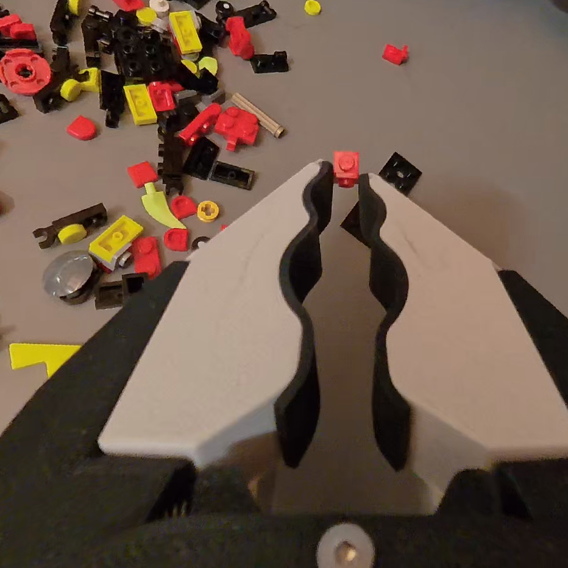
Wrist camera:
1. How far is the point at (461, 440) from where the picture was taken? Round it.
0.07 m
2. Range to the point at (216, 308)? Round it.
0.09 m
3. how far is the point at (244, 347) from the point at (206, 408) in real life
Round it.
0.01 m
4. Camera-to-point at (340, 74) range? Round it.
0.22 m
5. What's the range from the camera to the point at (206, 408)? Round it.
0.07 m
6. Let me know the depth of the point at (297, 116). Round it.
0.21 m
